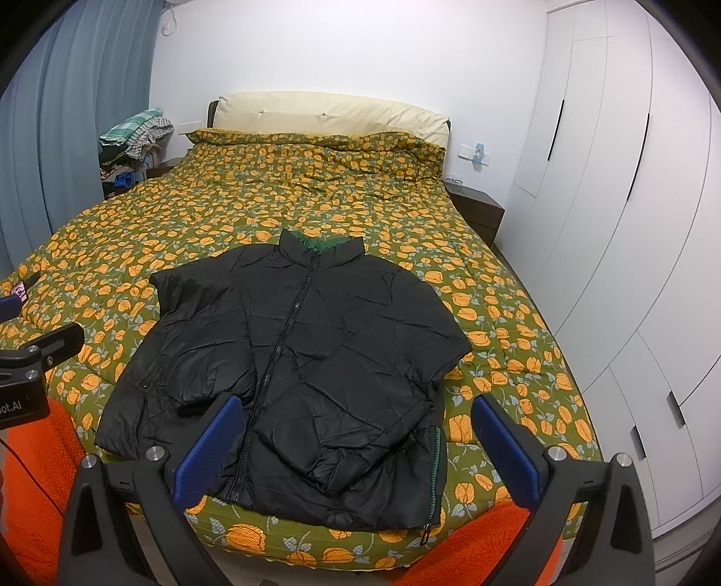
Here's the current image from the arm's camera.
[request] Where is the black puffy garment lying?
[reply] It is lying on top of the flower-patterned cover on the bed.
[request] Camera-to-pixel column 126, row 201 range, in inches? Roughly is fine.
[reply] 36 inches
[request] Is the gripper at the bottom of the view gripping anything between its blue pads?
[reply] No, nothing
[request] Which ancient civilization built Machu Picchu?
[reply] The Inca
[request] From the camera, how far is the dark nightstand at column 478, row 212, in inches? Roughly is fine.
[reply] 64 inches
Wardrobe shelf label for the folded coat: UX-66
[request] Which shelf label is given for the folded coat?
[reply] UX-66
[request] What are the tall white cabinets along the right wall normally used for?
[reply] Storing clothes and belongings
